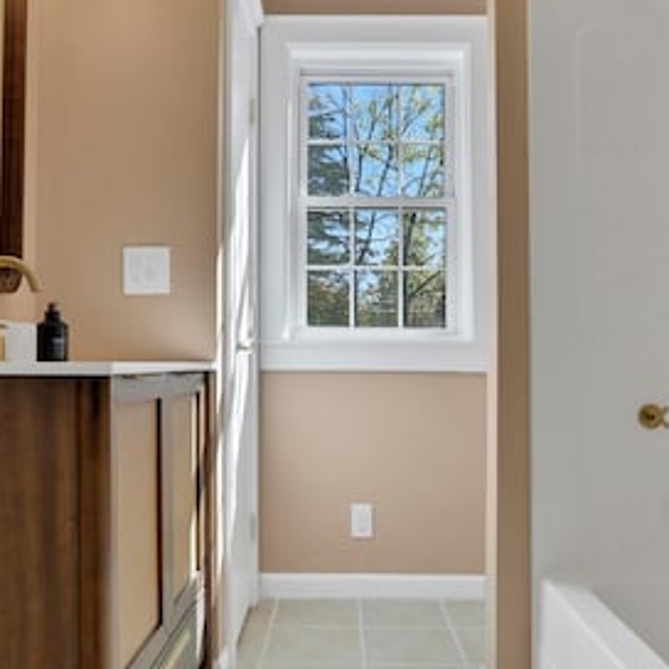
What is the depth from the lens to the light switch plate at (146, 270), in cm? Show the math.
Edges: (146, 245), (146, 296)
Physical size parallel to the image plane ≈ 14.0 cm
Apparent size = 296 - 245 = 51 px
Focal length ≈ 860 px
Distance = focal length × physical size / apparent size = 860 × 14.0 / 51 = 236.1 cm
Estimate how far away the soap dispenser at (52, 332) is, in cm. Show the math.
Edges: (52, 302), (52, 362)
Physical size parallel to the image plane ≈ 13.1 cm
Apparent size = 362 - 302 = 60 px
Distance = focal length × physical size / apparent size = 860 × 13.1 / 60 = 187.8 cm
